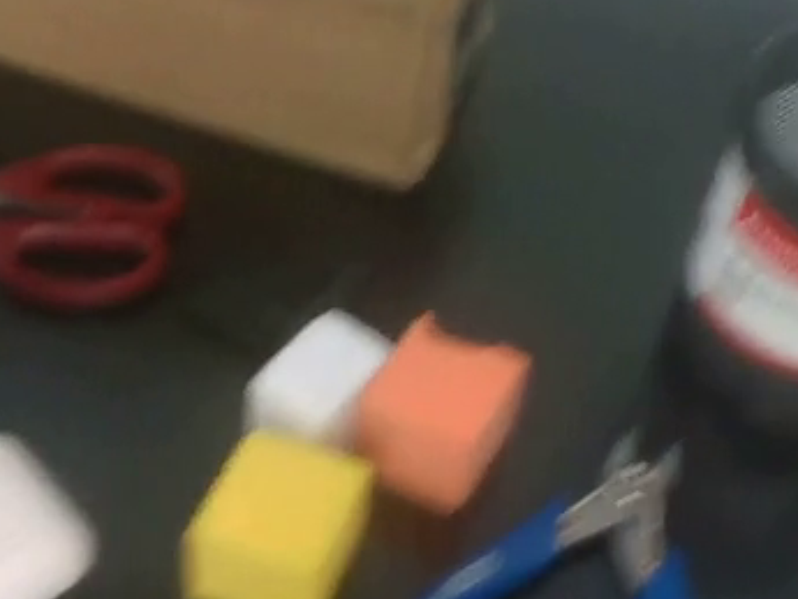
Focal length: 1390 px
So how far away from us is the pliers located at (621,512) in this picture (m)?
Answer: 0.41m or so.
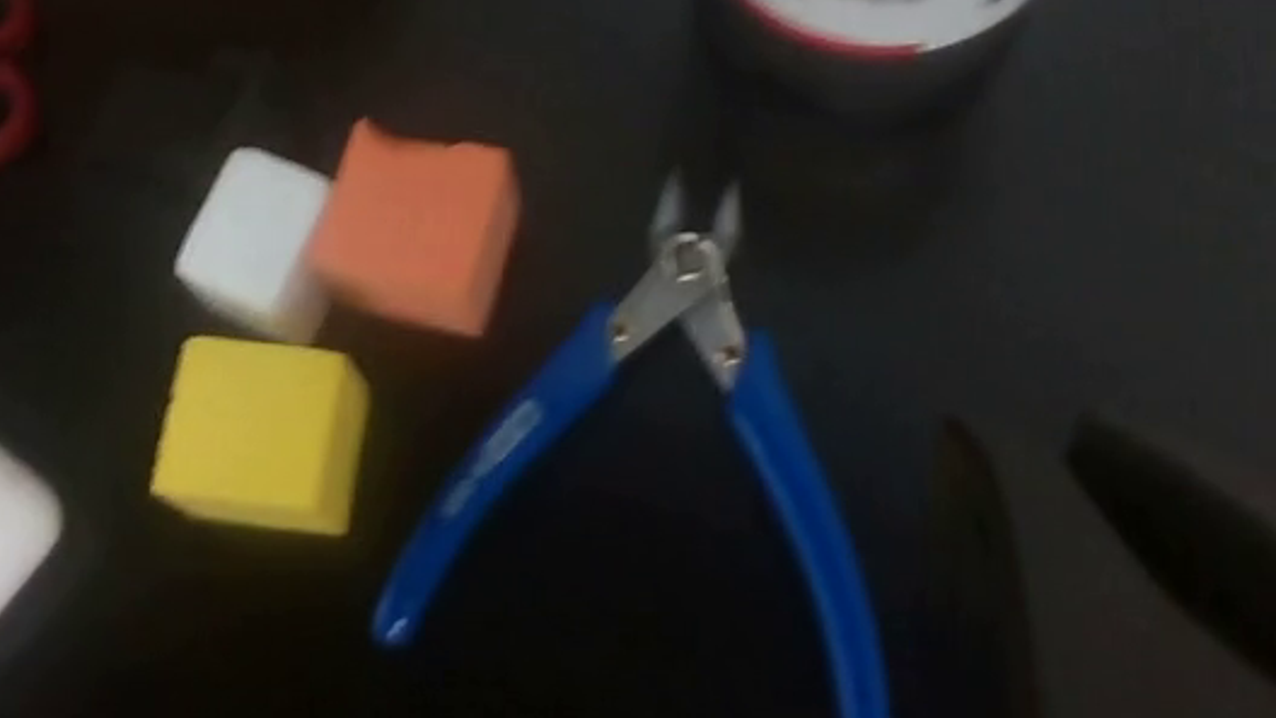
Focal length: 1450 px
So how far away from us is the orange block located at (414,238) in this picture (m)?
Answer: 0.31m or so.
